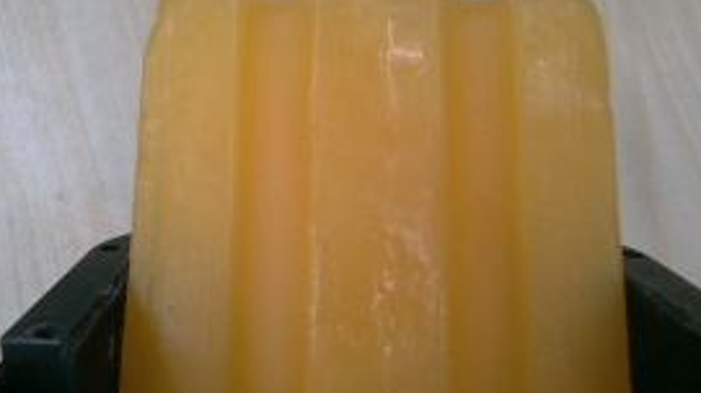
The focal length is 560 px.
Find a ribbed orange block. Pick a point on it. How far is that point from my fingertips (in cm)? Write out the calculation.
Where the fingertips would meet: at (348, 254), depth ≈ 11.2 cm
Ribbed orange block: at (378, 262), depth ≈ 7.5 cm
Forward = object depth - fingertip depth = 7.5 - 11.2 = -3.7 cm
Right of the fingertips ≈ 0.1 cm
Down from the fingertips ≈ -0.1 cm
Total distance = √(forward² + right² + down²) = √((-3.7)² + 0.1² + (-0.1)²) = 3.7 cm
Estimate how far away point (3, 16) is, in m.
0.158
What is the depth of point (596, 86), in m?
0.082
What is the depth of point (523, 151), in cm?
7.9
